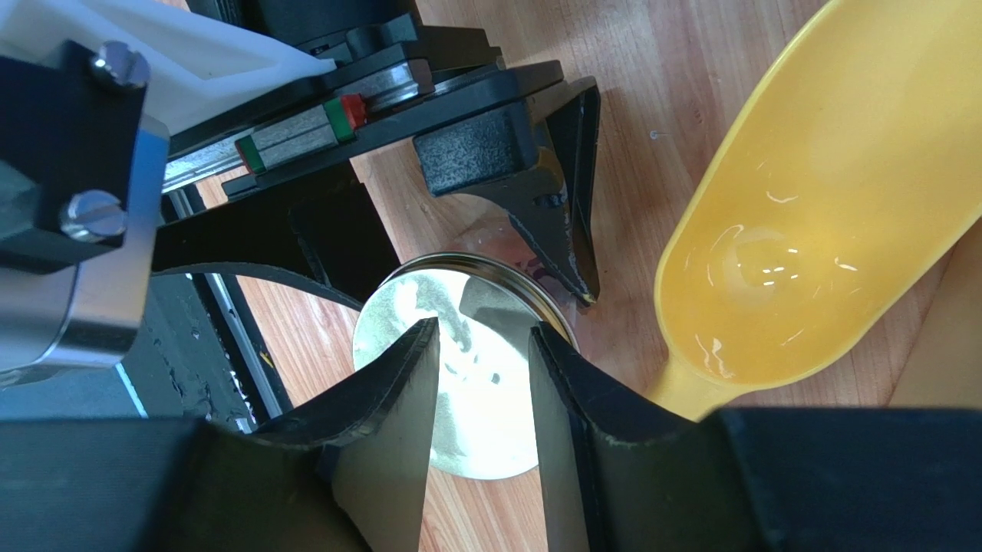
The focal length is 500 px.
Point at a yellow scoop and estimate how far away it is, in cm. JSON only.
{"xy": [837, 200], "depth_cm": 14.2}
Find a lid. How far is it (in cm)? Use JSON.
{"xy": [462, 288], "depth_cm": 16.1}
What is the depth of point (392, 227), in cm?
24.2
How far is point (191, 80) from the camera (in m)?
0.091
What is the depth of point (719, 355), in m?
0.161
